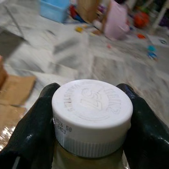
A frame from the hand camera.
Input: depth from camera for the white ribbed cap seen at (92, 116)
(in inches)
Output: approximately 2.3 inches
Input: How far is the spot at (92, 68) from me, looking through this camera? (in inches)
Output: approximately 46.6 inches
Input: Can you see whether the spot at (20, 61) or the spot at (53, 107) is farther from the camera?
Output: the spot at (20, 61)
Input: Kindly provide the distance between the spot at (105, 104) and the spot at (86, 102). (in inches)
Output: approximately 0.3 inches
